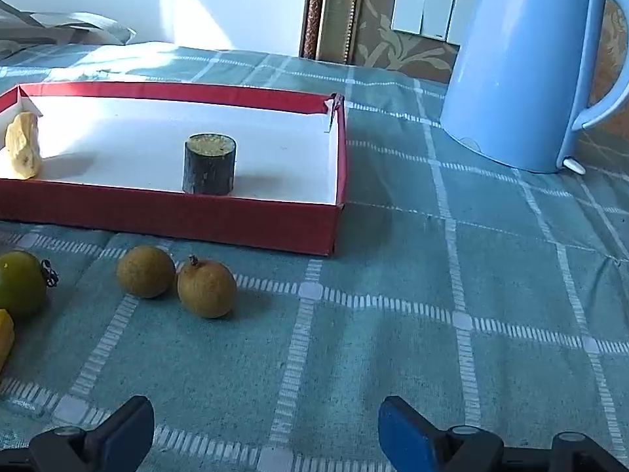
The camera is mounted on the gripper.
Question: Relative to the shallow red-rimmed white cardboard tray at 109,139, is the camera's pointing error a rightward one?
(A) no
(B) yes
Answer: (B)

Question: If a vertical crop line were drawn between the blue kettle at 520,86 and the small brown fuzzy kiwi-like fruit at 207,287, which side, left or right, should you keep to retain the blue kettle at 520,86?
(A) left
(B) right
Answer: (B)

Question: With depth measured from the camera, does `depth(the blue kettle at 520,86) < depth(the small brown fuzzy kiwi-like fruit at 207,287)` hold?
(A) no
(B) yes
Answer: (A)

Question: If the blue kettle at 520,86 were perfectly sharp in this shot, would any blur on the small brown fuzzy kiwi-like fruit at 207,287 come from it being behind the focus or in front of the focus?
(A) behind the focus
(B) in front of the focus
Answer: (B)

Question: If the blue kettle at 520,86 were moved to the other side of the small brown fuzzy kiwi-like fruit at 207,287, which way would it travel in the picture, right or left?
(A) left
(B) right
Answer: (A)

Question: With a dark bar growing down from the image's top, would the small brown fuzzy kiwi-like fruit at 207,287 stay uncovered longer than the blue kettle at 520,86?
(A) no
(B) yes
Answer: (B)

